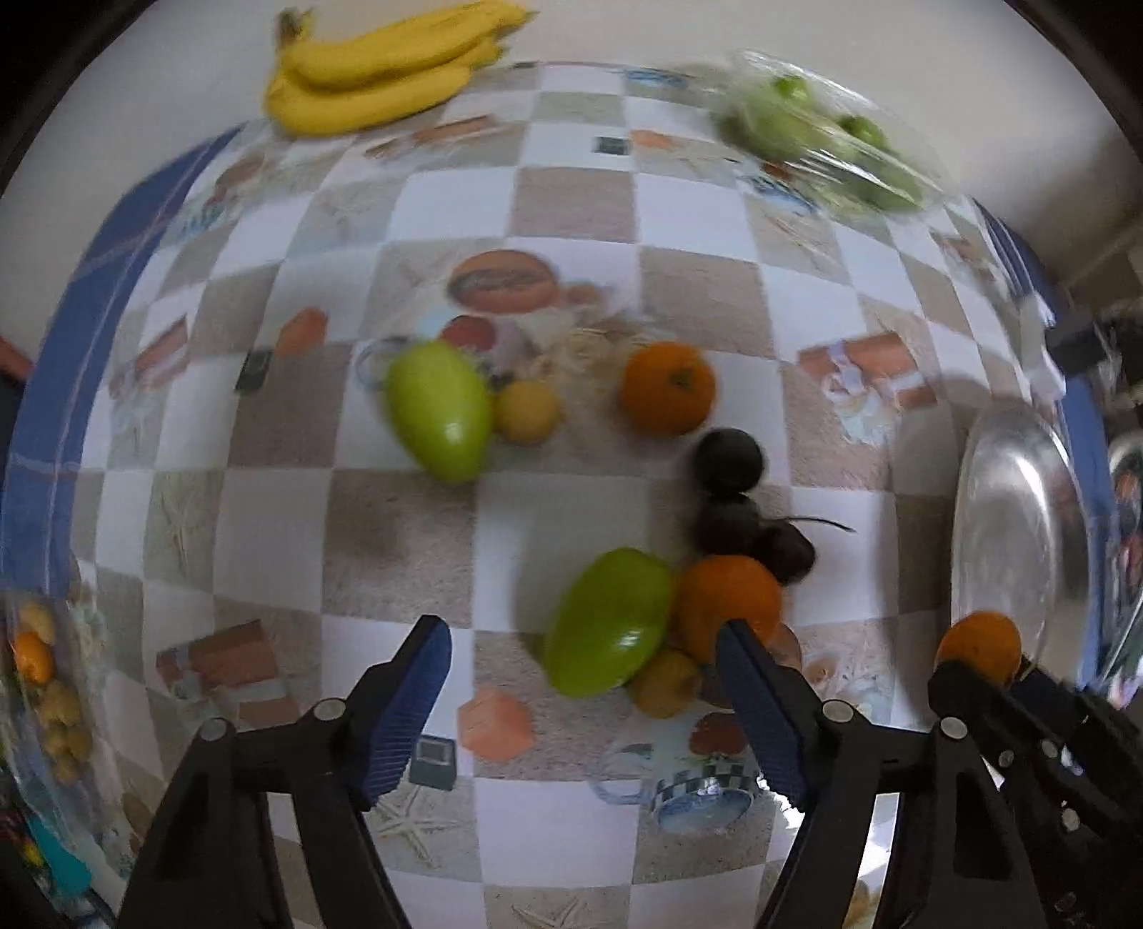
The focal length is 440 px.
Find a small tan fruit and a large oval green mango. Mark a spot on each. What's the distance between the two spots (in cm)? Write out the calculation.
Small tan fruit: at (665, 683), depth: about 13.9 cm
Large oval green mango: at (608, 633), depth: about 13.3 cm
Difference in the image plane: about 2.9 cm
Depth difference = 13.9 - 13.3 = 0.6 cm
Straight-line distance = sqrt(difference in the image plane^2 + depth difference^2) = sqrt(2.9^2 + 0.6^2) = 3.0 cm
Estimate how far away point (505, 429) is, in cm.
15.6
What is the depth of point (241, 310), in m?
0.175
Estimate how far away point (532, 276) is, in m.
0.186
